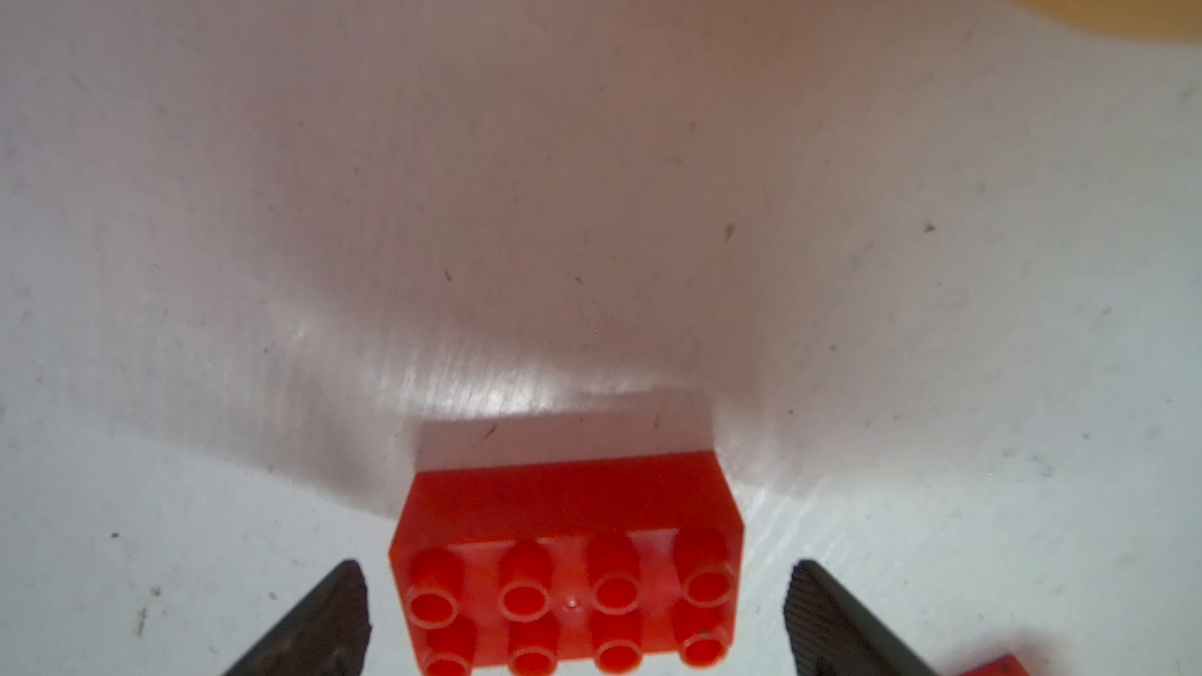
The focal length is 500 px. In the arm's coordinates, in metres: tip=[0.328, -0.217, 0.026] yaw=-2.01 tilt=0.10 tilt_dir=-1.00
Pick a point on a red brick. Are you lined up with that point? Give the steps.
Red brick: pixel (555, 504)
Going straight down, the gripper lands at: (573, 597)
Offset right in the picture ≈ -0.003 m
Offset up in the picture ≈ 0.014 m
Picture right, in the arm's axes = (cos(yaw), sin(yaw)) = (cos(-2.01), sin(-2.01)) = (-0.425, -0.905)
Picture up, in the arm's axes = (-sin(yaw), cos(yaw)) = (0.905, -0.425)
Move = offset right × picture right + offset up × picture up = -0.003 × (-0.425, -0.905) + 0.014 × (0.905, -0.425) = (0.014, -0.003) m
Target = tip + move = (0.328, -0.217) + (0.014, -0.003) = (0.342, -0.220) m
Length of the move = √(0.014² + (-0.003)²) = 0.014 m
Lined up (within 0.02 m)? 0.014 < 0.02, so yes
